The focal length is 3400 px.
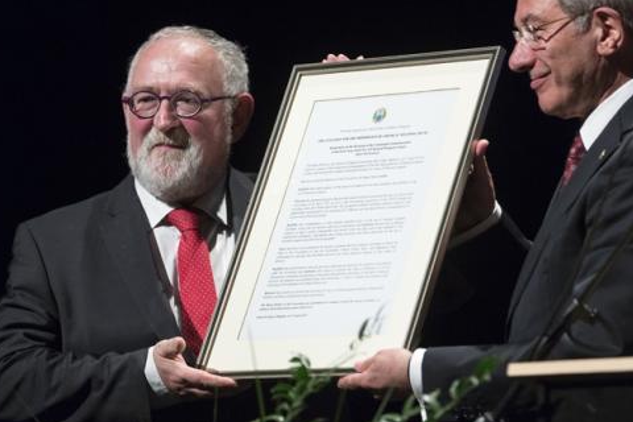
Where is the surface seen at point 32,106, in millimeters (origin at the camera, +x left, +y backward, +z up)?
(928, -11110, 342)

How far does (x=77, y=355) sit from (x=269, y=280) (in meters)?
0.88

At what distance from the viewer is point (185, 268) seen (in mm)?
8693

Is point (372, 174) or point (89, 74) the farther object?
point (89, 74)

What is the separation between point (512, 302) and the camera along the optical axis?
292 inches

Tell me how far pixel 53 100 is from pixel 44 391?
9.26 feet

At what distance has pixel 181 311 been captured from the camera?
28.2ft

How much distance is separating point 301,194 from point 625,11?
91 centimetres

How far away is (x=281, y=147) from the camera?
27.1 ft

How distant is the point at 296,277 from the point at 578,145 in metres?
0.71

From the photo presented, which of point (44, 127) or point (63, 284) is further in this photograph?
point (44, 127)

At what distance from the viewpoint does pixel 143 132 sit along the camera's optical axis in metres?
9.05

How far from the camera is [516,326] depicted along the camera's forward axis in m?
7.29

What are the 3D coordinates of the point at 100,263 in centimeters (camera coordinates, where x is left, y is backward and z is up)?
(56, -877, -13)

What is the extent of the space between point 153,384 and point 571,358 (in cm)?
173

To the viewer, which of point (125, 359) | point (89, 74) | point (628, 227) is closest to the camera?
point (628, 227)

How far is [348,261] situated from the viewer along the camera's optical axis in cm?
768

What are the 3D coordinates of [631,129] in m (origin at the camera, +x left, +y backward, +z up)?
(-0.68, -7.39, 0.18)

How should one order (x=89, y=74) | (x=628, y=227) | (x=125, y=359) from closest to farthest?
1. (x=628, y=227)
2. (x=125, y=359)
3. (x=89, y=74)

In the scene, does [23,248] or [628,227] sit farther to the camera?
[23,248]

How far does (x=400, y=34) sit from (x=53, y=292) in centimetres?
226

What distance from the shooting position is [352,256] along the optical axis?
769cm

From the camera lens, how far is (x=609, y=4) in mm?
7713
